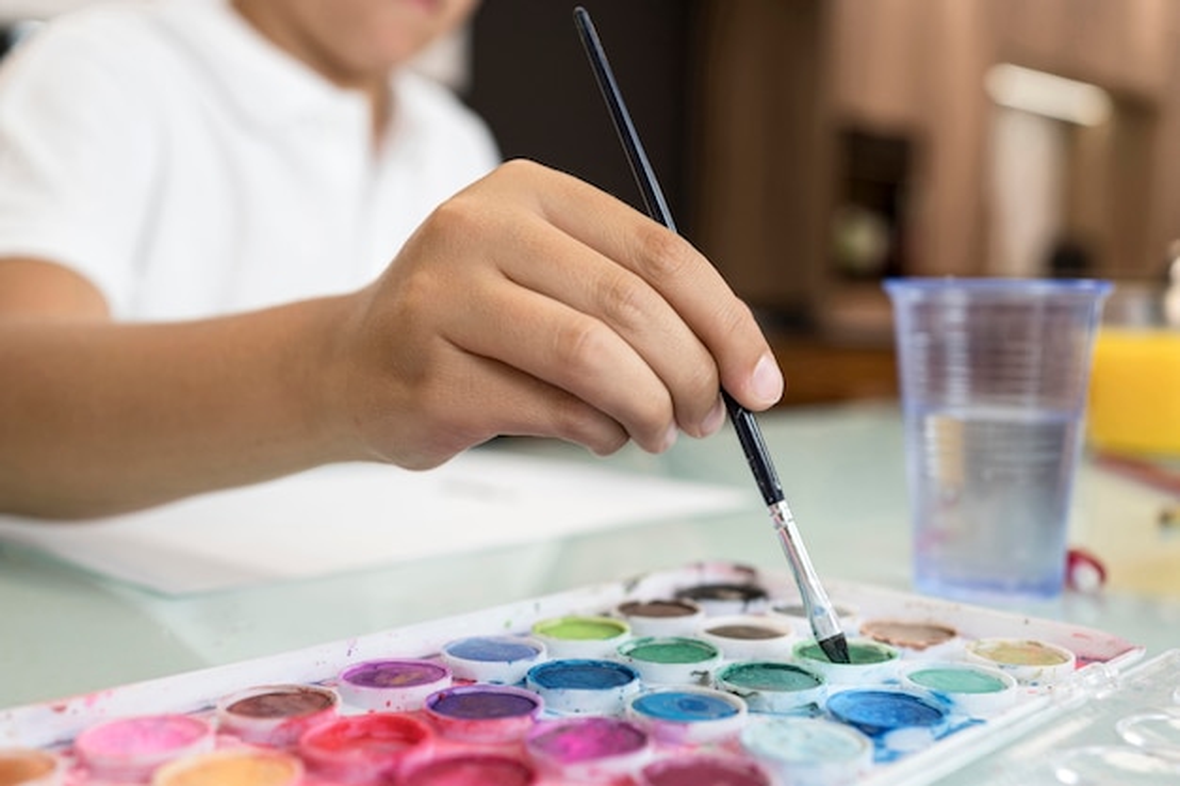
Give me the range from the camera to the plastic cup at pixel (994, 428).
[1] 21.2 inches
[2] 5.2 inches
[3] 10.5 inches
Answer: [1]
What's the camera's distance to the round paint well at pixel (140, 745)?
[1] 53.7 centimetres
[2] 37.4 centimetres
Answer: [2]
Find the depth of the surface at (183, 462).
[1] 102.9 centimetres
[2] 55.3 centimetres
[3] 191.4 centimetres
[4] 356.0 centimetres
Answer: [2]
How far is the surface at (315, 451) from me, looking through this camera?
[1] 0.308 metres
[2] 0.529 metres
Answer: [2]
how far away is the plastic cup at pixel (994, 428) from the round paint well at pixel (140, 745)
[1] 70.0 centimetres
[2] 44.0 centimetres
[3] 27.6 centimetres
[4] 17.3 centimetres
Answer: [3]
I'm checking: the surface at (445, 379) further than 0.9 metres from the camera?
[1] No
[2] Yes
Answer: [1]
